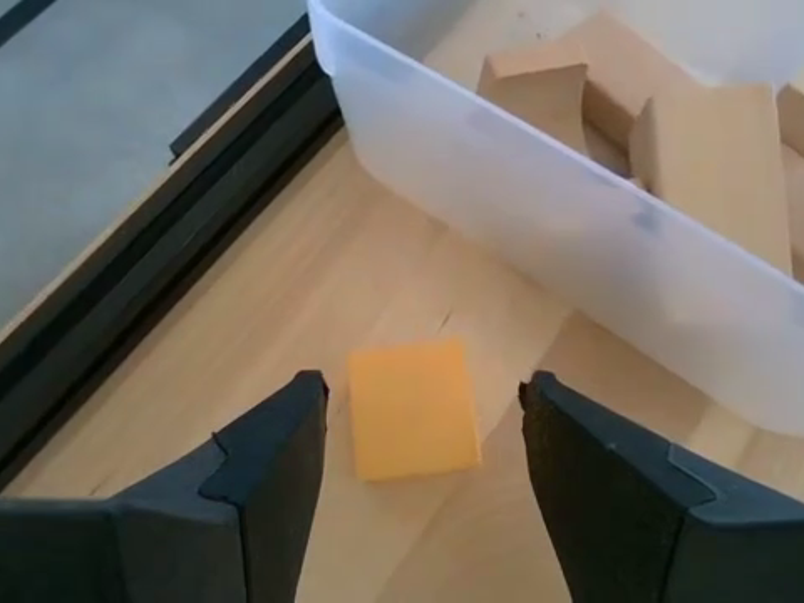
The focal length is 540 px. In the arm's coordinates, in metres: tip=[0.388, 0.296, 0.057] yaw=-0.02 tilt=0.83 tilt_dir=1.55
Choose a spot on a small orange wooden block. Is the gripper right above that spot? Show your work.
Small orange wooden block: at (411, 384)
Going straight down, the gripper lands at: (413, 439)
Offset right in the picture ≈ 0.000 m
Offset up in the picture ≈ 0.014 m
Picture right, in the arm's axes = (cos(yaw), sin(yaw)) = (cos(-0.02), sin(-0.02)) = (1.000, -0.020)
Picture up, in the arm's axes = (-sin(yaw), cos(yaw)) = (0.020, 1.000)
Move = offset right × picture right + offset up × picture up = 0.000 × (1.000, -0.020) + 0.014 × (0.020, 1.000) = (0.000, 0.014) m
New position = tip + move = (0.388, 0.296) + (0.000, 0.014) = (0.388, 0.310) m
Length of the move = √(0.000² + 0.014²) = 0.014 m
Lined up (within 0.02 m)? 0.014 < 0.02, so yes
